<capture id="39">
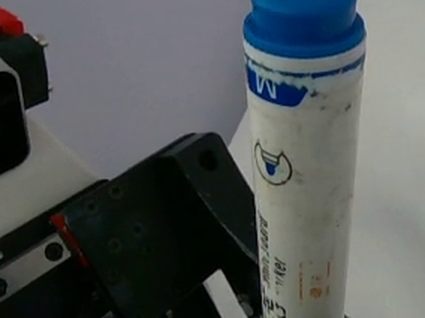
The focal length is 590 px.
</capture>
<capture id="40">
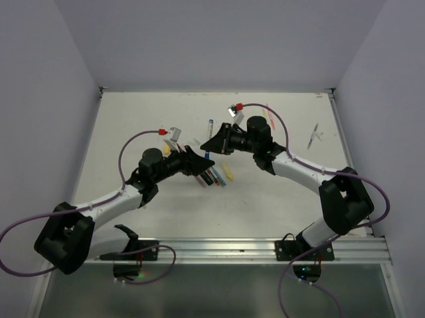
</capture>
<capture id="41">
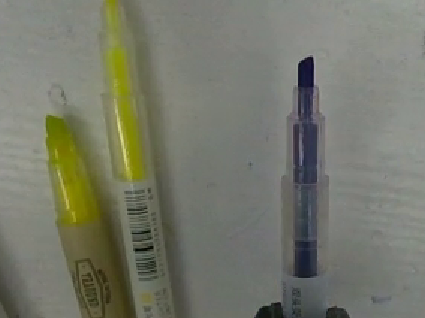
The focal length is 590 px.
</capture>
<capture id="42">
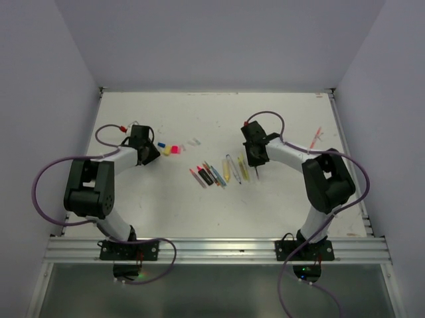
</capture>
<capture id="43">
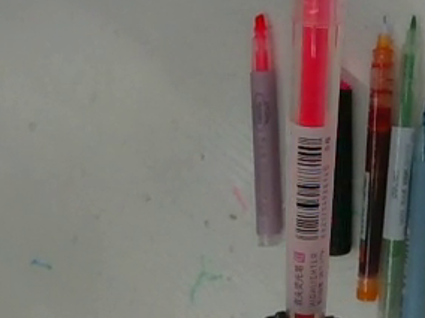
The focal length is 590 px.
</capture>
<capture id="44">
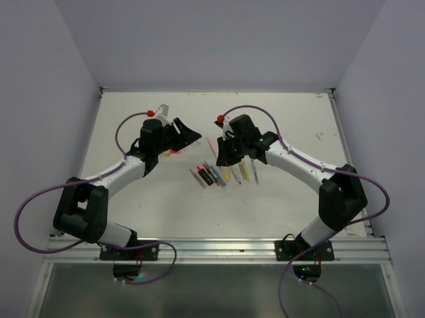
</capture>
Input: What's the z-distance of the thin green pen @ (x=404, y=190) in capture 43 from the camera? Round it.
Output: 24 cm
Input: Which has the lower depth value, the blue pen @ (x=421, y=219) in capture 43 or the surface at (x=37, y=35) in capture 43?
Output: the blue pen @ (x=421, y=219) in capture 43
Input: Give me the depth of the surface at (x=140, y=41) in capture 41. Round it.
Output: 14 cm
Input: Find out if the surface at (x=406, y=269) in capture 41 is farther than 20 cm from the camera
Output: no
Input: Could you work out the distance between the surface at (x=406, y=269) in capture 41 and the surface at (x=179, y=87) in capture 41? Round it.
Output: 8 cm
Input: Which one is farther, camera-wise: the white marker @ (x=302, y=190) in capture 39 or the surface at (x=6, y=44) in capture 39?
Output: the surface at (x=6, y=44) in capture 39
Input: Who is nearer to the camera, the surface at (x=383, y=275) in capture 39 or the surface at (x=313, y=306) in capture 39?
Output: the surface at (x=313, y=306) in capture 39
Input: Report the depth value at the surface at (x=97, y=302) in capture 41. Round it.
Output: 15 cm
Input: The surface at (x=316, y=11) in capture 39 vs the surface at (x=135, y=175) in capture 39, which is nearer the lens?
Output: the surface at (x=316, y=11) in capture 39
